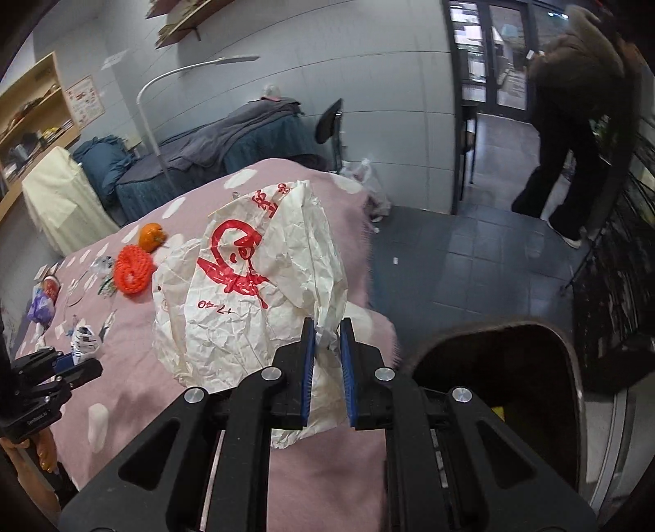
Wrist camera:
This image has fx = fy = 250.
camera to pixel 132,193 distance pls The depth is 51.9 in.
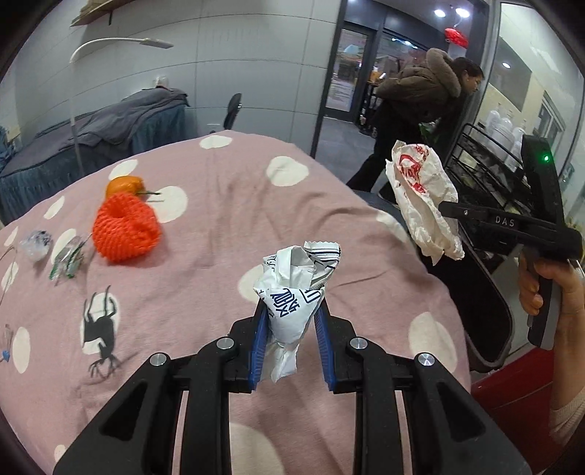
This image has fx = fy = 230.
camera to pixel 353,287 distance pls The depth is 8.3 in.
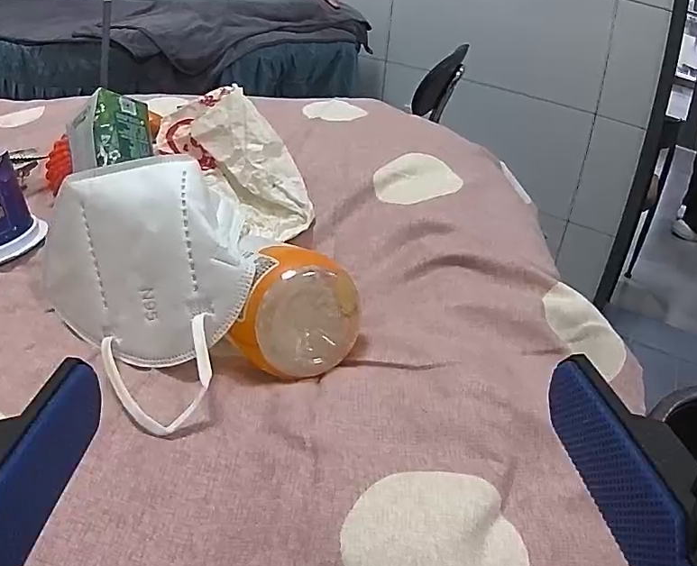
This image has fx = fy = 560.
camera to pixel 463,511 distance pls The depth is 7.0 in.
